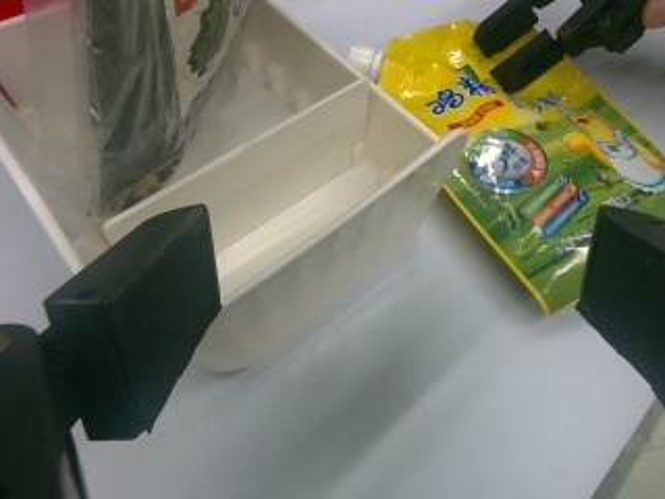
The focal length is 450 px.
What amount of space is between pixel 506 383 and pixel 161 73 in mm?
181

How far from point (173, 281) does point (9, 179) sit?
8.78 inches

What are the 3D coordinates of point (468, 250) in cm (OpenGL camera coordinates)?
(7.1, -0.1, -23.0)

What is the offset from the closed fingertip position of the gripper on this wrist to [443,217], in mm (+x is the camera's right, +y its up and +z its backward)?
(46, 13, -133)

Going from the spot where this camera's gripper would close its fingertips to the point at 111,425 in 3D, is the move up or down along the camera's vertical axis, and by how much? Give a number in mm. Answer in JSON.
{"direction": "down", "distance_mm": 31}

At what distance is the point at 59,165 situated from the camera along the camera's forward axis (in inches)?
5.77

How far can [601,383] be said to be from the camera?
0.20 metres

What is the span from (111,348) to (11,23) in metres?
0.22

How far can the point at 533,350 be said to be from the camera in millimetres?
204

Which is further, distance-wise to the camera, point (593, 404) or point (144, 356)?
point (593, 404)

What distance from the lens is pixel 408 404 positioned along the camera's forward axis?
19.2 centimetres

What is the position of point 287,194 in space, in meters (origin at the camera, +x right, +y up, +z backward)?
(-0.022, 0.027, -0.227)

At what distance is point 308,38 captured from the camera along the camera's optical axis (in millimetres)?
232

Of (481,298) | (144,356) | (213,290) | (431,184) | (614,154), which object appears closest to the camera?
(144,356)

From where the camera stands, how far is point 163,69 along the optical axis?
144 millimetres

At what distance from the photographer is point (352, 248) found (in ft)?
0.52

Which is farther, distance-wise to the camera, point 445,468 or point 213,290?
point 445,468

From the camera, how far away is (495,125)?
0.25 metres

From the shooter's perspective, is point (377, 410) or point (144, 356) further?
point (377, 410)

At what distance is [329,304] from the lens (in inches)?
8.16

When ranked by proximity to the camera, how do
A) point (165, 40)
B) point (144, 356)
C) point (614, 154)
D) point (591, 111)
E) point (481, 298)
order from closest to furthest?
point (144, 356)
point (165, 40)
point (481, 298)
point (614, 154)
point (591, 111)

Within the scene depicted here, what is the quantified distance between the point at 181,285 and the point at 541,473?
0.558 ft

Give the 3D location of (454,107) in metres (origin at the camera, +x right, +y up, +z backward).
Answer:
(0.071, 0.083, -0.256)

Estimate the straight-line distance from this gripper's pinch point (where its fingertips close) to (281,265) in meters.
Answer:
0.03

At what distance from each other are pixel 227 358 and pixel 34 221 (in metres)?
0.14

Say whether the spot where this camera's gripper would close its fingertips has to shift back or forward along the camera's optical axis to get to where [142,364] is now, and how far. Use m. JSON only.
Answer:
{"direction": "back", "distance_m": 0.034}

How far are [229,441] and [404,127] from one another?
0.15 metres
